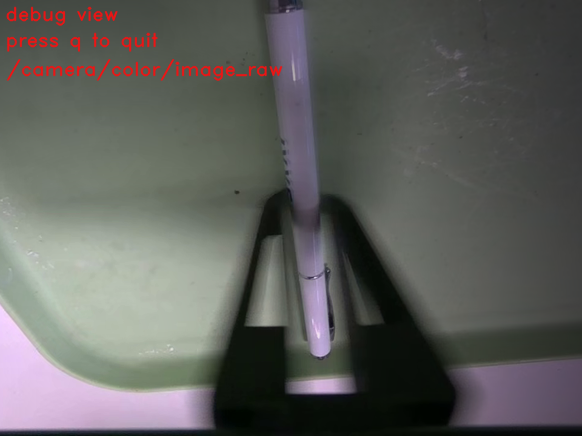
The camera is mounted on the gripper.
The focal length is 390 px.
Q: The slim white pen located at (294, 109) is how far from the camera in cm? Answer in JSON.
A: {"estimate_cm": 10.5}
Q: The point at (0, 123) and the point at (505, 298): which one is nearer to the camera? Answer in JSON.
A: {"estimate": "point at (0, 123)"}
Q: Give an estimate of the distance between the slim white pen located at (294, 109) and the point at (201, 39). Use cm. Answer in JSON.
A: {"estimate_cm": 3.0}
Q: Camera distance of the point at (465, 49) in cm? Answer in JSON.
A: {"estimate_cm": 10.3}
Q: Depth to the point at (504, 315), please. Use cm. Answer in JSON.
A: {"estimate_cm": 16.3}
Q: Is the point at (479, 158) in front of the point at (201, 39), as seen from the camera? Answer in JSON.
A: {"estimate": false}
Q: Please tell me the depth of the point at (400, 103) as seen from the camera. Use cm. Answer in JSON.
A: {"estimate_cm": 11.1}
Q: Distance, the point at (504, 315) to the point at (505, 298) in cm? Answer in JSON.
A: {"estimate_cm": 1.0}
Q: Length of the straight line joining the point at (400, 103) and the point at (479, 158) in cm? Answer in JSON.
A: {"estimate_cm": 3.2}
